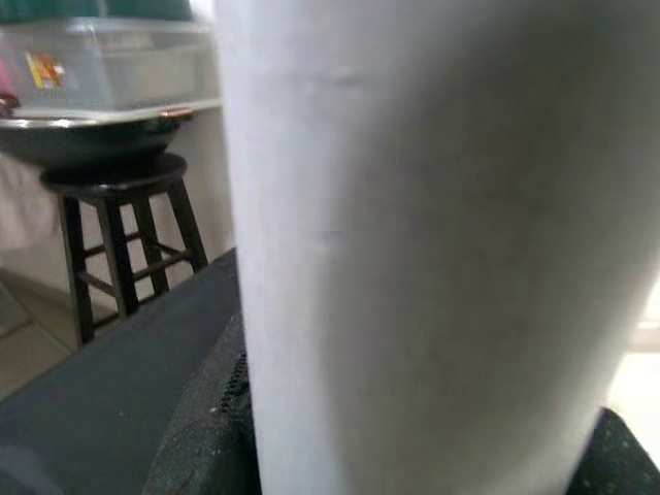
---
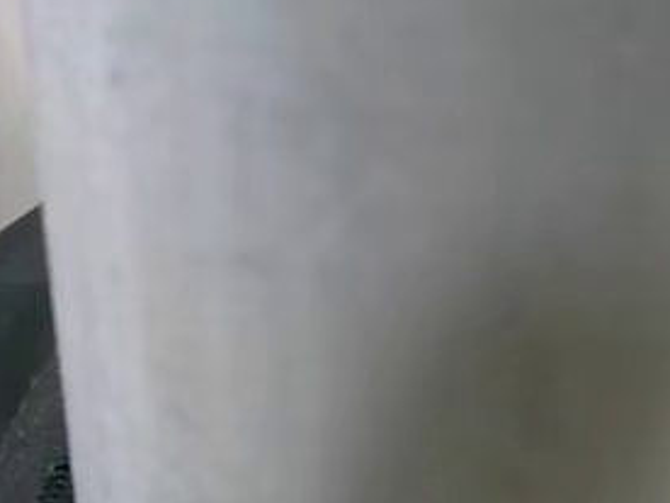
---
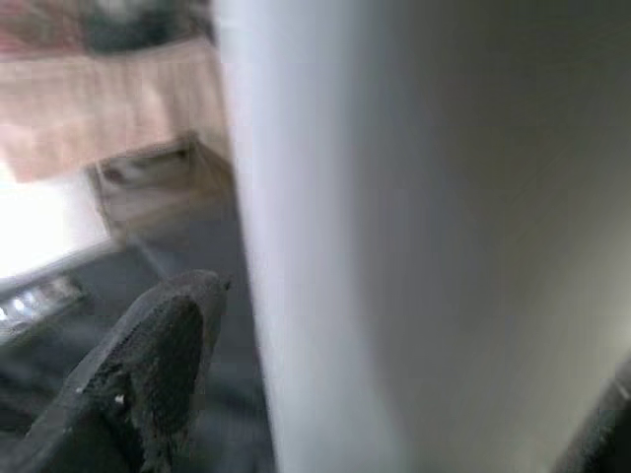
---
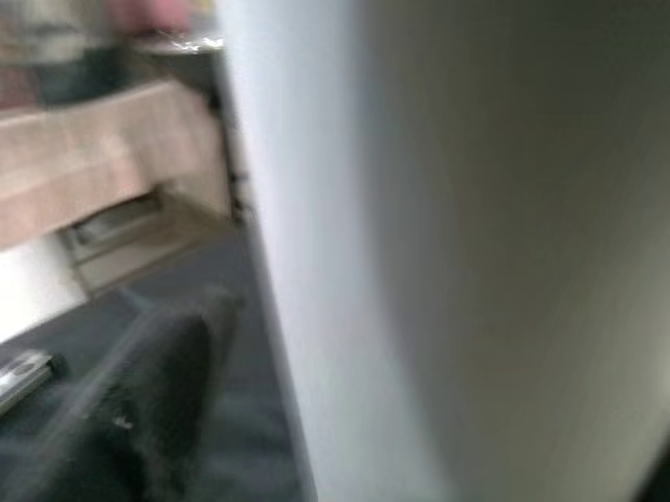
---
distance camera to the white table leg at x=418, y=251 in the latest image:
4.0 cm.
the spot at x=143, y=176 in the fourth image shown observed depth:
98.1 cm.
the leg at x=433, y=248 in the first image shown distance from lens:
4.5 cm.
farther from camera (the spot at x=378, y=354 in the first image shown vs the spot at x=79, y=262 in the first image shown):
The spot at x=79, y=262 in the first image shown.
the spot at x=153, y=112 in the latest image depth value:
94.4 cm.
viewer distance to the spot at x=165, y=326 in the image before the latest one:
7.1 cm.
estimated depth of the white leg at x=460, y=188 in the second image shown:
4.7 cm.
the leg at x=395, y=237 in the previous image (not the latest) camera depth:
6.0 cm.
